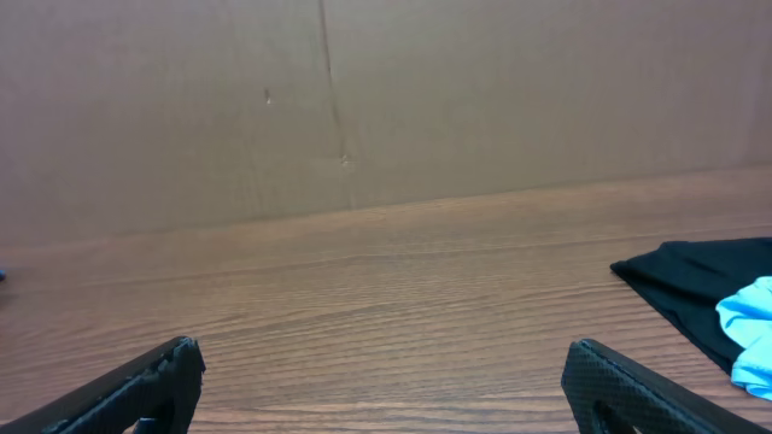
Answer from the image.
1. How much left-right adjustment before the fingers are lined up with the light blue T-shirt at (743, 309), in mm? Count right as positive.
290
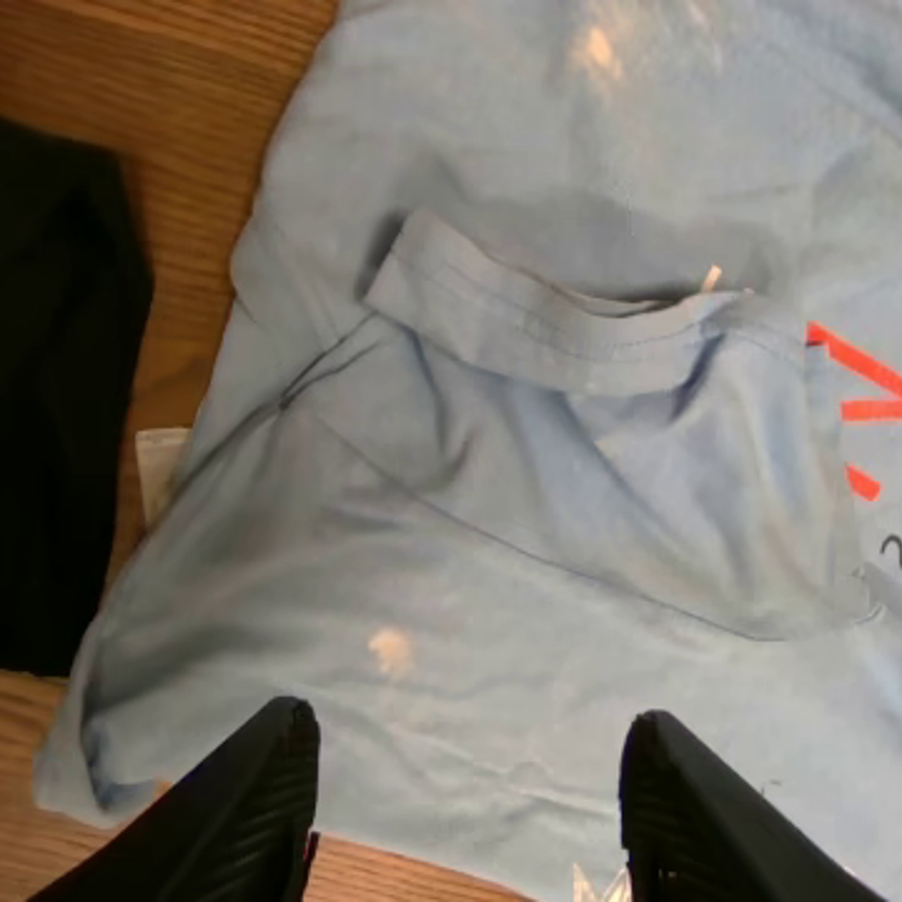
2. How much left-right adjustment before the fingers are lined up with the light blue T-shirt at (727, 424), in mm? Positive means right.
88
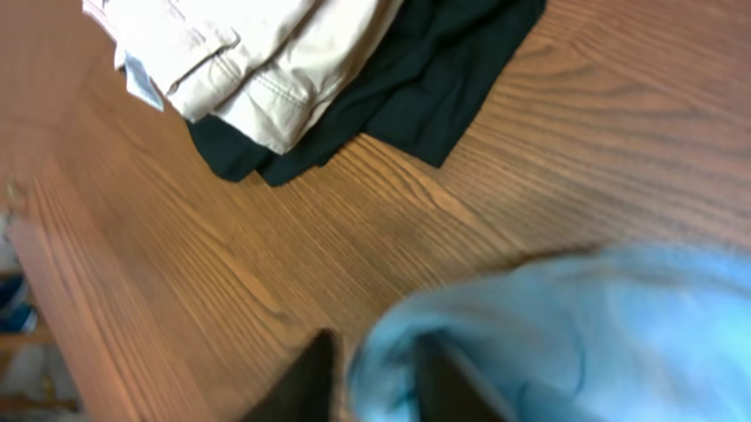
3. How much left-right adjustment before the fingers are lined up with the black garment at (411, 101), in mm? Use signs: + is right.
27
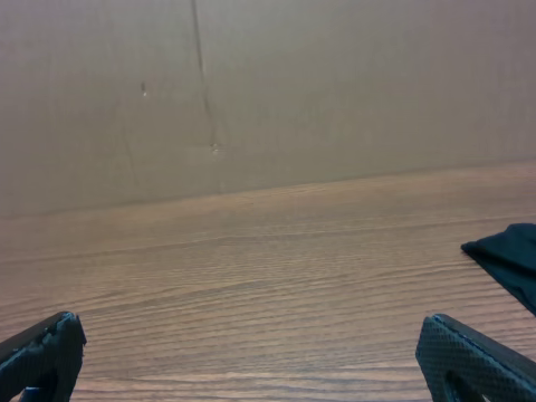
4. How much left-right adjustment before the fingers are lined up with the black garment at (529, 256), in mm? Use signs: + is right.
282
